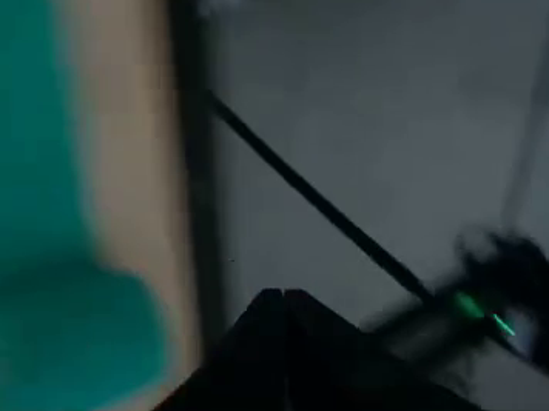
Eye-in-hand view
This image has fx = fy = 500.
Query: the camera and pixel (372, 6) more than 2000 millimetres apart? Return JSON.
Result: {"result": false}
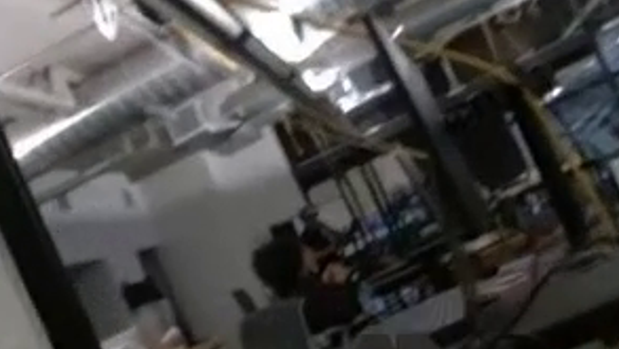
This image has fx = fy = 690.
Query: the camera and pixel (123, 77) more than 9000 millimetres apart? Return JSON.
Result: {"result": false}
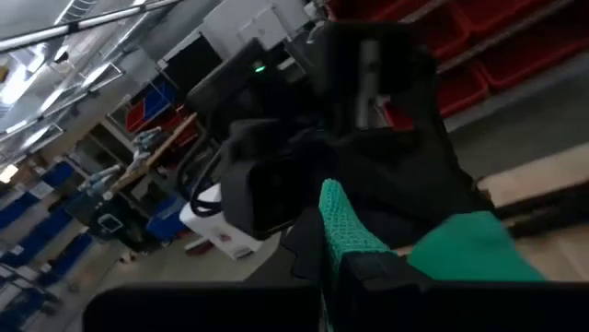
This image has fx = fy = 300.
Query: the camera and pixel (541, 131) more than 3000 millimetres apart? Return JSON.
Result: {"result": false}
